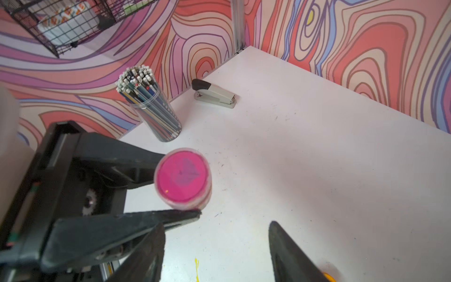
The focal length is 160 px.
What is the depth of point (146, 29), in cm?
46.3
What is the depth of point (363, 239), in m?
0.281
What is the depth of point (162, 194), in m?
0.090
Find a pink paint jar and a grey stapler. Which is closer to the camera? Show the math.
Pink paint jar: at (182, 159), depth ≈ 9.8 cm
Grey stapler: at (210, 93), depth ≈ 49.4 cm
Comparison: 9.8 < 49.4
Answer: pink paint jar
